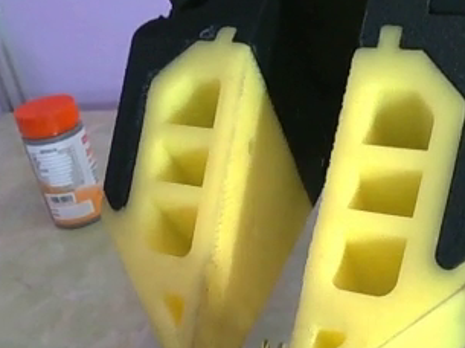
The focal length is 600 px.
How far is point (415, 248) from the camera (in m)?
0.09
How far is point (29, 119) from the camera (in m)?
0.49
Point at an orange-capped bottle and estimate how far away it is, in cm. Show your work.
Location: (49, 121)
Edge pixels: (42, 98), (84, 225)
Size in pixels = sqrt((84 - 42)^2 + (225 - 98)^2) = 134 px
Real size ≈ 11.5 cm
Distance = focal length * real size / size in pixels = 600 * 11.5 / 134 = 51.5 cm
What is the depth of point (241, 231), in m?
0.12
